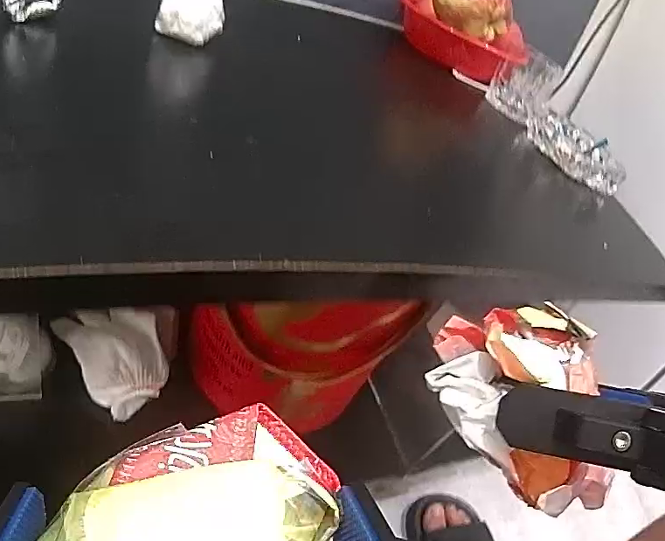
What distance separates the apple at pixel (462, 10) from the camera?
approximately 56.6 cm

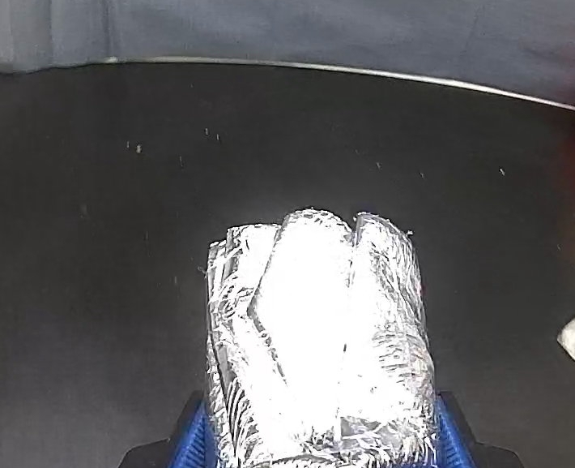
What distance separates the table at pixel (41, 242) from the camera?
approximately 26.0 cm

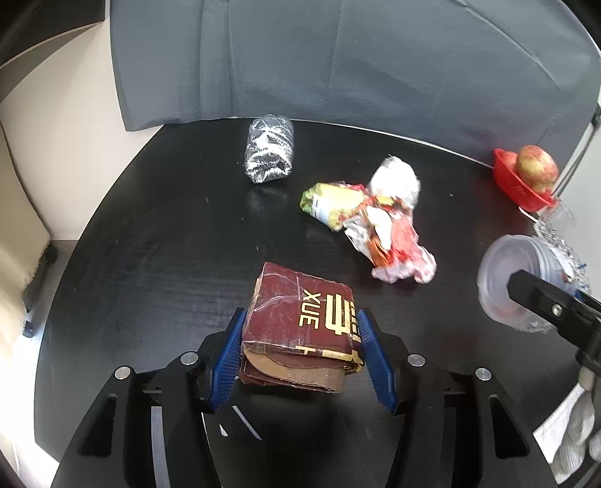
What distance separates the maroon packet at pixel (304, 321) from the camera?
approximately 10.5 cm

